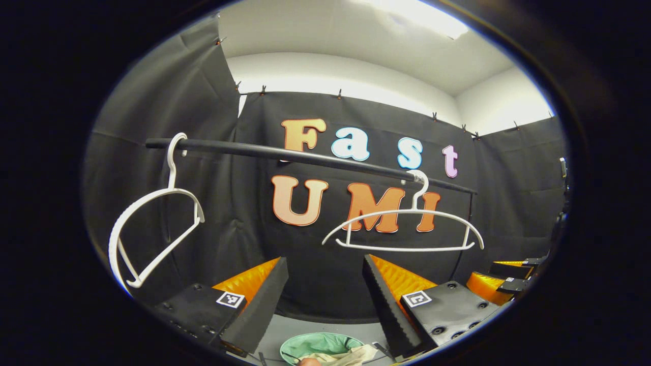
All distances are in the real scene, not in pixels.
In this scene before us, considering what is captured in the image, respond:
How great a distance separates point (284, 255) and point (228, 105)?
1.11 m

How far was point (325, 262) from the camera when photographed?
0.90m

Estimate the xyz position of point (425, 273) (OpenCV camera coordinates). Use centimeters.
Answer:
(75.7, 77.0, 89.0)

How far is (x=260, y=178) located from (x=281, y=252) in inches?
21.47

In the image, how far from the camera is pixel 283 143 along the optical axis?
0.96 meters

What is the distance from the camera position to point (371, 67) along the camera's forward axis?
1.12m

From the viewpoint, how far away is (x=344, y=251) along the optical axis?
35.64 inches

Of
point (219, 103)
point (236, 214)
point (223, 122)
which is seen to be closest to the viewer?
point (219, 103)

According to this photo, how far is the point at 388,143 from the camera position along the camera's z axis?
0.98 m

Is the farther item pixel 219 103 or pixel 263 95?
pixel 263 95

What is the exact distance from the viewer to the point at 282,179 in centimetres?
93.1

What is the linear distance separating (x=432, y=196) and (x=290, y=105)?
121.9cm

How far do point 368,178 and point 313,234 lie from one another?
500 mm

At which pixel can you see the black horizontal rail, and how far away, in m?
(305, 156), 0.244 m

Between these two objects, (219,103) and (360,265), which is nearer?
(219,103)

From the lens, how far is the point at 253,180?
967 mm

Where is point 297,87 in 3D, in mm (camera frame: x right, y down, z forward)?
(-213, -831, 1010)

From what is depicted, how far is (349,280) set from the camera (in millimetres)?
888
